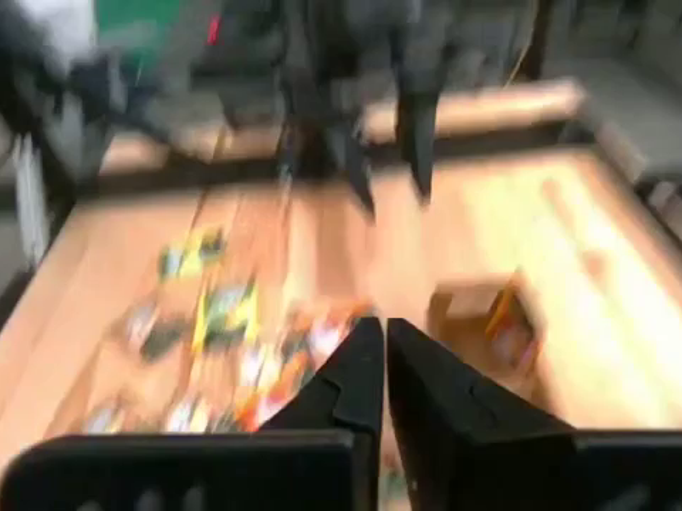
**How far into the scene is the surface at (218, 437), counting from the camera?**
about 3.5cm

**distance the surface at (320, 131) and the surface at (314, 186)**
about 35.2cm

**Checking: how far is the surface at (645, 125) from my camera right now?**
about 218.4cm

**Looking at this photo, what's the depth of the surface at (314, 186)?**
about 62.9cm

